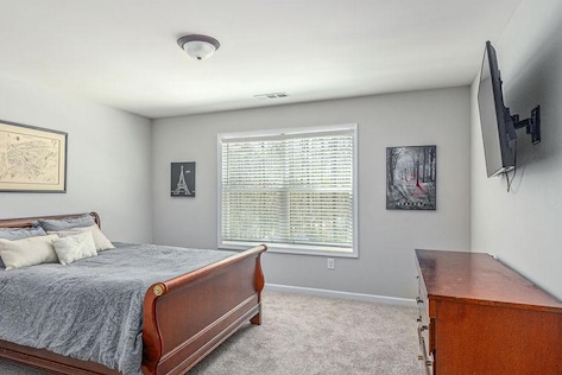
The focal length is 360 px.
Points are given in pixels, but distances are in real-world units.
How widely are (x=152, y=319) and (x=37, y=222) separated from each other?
230cm

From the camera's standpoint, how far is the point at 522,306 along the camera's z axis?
5.20 ft

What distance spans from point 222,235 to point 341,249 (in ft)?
5.36

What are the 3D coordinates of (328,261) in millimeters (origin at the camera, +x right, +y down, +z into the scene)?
(563, 902, 4397)

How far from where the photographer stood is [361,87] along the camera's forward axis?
12.9 ft

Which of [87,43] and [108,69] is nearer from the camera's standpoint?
[87,43]

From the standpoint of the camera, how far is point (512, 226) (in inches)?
95.4

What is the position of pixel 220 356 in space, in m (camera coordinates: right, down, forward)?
(-0.49, 1.35, 2.82)

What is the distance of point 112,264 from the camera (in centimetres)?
301

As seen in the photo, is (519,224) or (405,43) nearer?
(519,224)

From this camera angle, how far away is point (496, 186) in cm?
286

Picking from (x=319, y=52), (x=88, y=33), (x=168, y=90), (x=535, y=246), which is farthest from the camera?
(x=168, y=90)

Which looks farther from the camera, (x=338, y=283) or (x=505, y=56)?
(x=338, y=283)

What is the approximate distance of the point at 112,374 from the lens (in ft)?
6.93

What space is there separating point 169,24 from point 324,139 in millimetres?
2550

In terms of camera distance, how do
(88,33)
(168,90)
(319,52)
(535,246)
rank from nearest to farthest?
(535,246) → (88,33) → (319,52) → (168,90)

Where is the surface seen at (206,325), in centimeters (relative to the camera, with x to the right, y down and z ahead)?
(-57, 104, 266)

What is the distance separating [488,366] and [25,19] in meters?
3.23

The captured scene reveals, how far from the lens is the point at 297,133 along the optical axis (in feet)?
15.1

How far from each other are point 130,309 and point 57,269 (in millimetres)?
1070

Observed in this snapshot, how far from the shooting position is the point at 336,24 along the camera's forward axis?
8.10 ft

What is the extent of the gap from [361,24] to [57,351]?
2950 millimetres

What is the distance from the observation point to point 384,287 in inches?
165
